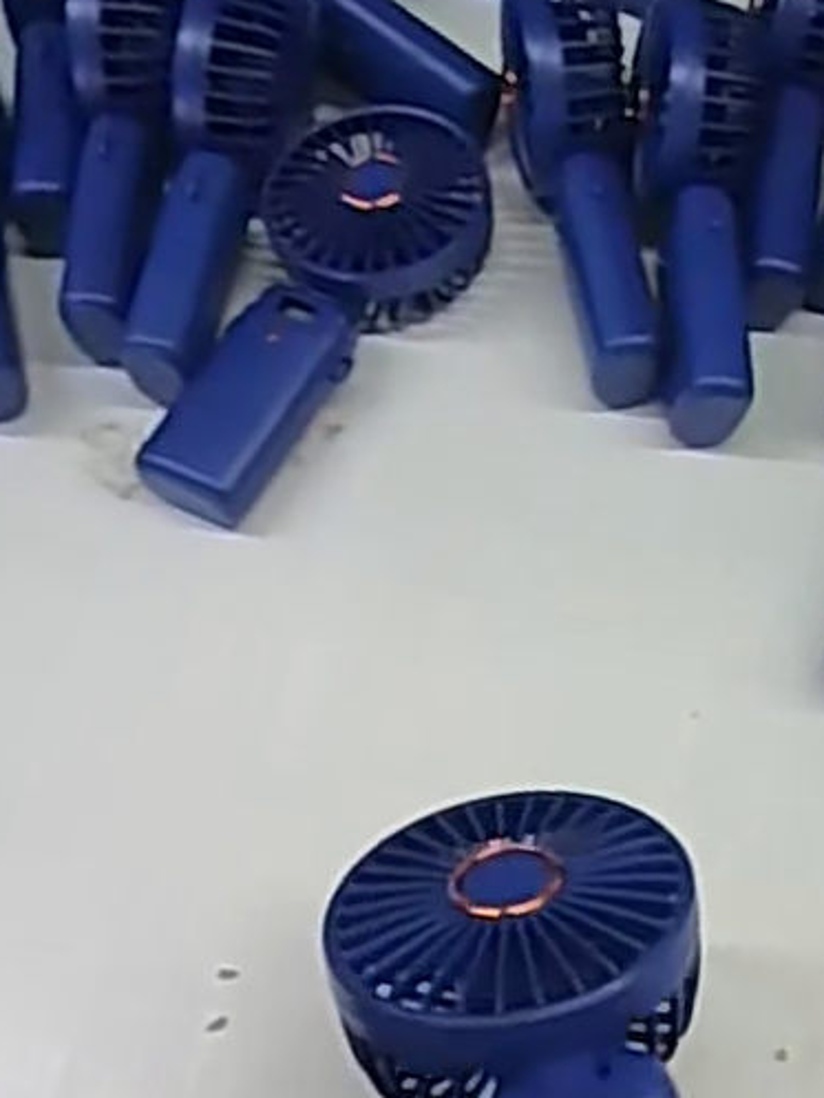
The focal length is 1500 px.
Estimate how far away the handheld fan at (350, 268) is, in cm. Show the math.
Edges: (467, 138), (140, 478)
Physical size ≈ 17.7 cm
Apparent size = √((467 - 140)² + (478 - 138)²) = 472 px
Distance = focal length × physical size / apparent size = 1500 × 17.7 / 472 = 56.2 cm
